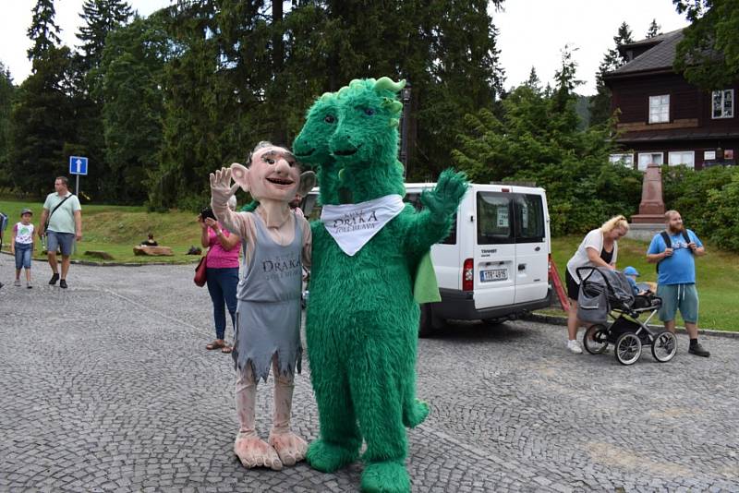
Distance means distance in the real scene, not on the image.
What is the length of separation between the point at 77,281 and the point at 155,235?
15.3 m

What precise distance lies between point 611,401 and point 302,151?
369cm

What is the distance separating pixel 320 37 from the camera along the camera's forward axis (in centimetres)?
2025

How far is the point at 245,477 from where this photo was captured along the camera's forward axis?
3.39 m

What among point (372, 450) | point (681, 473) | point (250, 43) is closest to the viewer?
point (372, 450)

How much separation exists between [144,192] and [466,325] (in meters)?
41.3

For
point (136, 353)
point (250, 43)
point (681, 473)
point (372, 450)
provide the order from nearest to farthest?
point (372, 450) < point (681, 473) < point (136, 353) < point (250, 43)

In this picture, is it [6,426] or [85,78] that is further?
[85,78]

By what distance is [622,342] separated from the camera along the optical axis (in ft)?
22.1

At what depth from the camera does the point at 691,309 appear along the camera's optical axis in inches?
289

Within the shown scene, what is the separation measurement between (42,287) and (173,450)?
28.7ft

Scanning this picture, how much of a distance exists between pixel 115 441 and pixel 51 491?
2.36 ft

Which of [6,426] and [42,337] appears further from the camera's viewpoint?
[42,337]

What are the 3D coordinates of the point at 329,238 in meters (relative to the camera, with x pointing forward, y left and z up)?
(3.46, 0.23, 0.04)

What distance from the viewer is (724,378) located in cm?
631

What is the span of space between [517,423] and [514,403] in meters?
0.51

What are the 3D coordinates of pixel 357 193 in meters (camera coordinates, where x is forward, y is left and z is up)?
(3.44, 0.07, 0.30)

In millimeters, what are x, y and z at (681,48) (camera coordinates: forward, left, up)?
(22422, -11469, 7289)

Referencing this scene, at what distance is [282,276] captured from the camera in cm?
348

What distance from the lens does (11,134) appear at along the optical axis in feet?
163

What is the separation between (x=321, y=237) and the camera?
3510 millimetres

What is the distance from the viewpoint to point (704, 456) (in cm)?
416

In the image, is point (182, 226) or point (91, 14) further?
point (91, 14)
